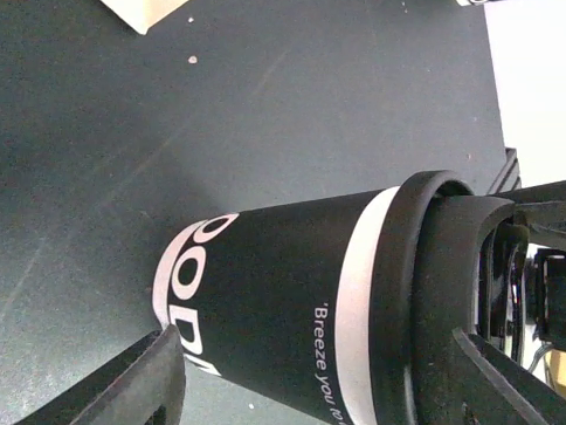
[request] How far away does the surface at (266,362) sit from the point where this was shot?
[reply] Close to 13.6cm.
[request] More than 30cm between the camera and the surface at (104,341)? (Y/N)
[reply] N
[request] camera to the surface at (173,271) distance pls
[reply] Somewhere near 17.4cm.
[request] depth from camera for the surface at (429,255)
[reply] I'd say 10.9cm.
